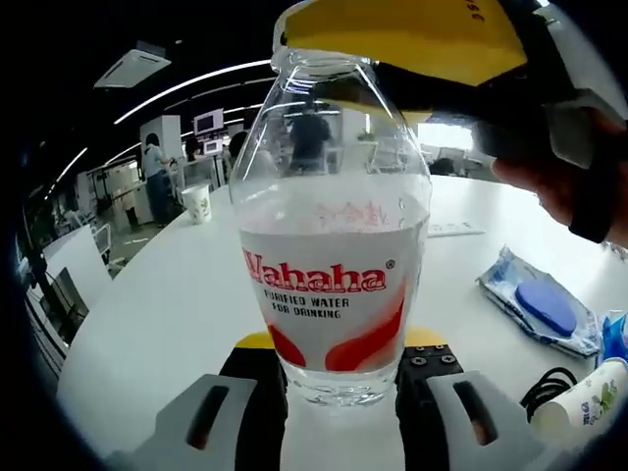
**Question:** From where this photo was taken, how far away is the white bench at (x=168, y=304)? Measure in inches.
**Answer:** 7 inches

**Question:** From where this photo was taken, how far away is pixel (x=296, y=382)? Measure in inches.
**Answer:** 3 inches

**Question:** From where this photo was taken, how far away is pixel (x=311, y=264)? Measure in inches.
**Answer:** 2 inches

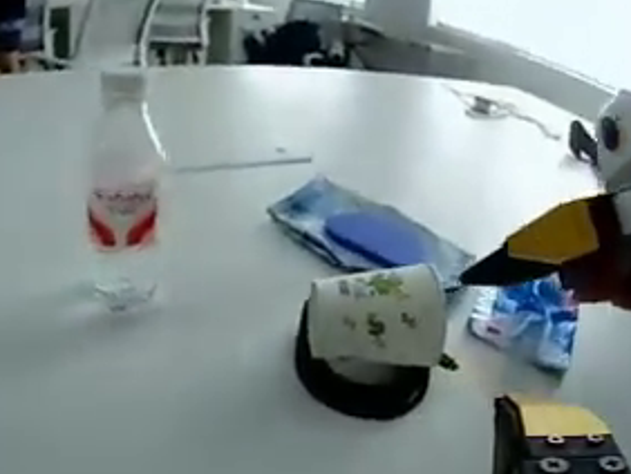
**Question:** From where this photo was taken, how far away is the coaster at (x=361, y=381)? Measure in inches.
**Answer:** 12 inches

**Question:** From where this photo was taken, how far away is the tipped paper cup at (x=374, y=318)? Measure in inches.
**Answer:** 12 inches

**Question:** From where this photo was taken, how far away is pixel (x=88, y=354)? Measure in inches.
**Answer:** 11 inches

